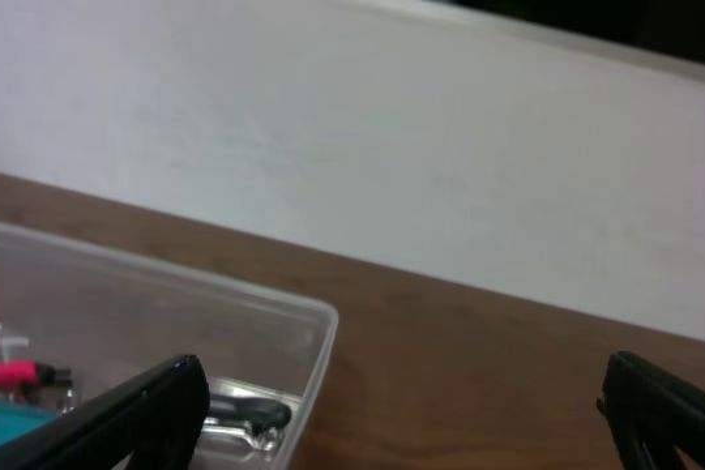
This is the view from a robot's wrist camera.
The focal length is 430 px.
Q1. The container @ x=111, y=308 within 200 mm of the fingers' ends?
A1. No

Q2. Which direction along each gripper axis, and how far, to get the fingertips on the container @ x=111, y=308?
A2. 248 mm left, 139 mm down, 230 mm forward

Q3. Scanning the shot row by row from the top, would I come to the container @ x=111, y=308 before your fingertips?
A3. Yes

